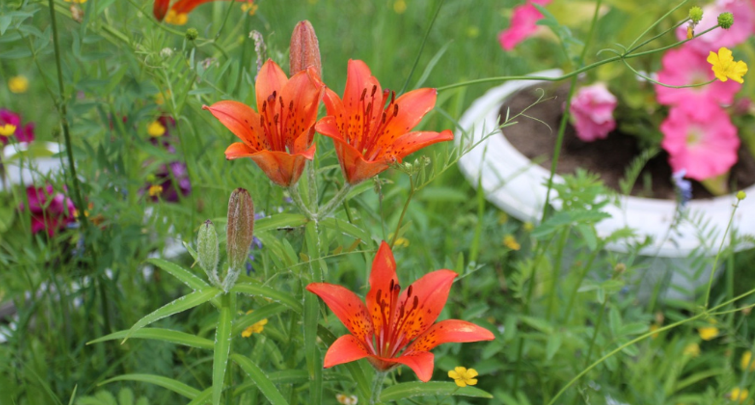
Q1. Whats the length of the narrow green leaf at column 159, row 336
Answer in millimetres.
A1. About 64 mm, I think.

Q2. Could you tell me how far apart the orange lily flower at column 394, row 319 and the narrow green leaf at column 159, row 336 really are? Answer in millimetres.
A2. About 122 mm apart.

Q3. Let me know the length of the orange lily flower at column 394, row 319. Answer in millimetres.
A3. I'd put the orange lily flower at column 394, row 319 at 100 mm.

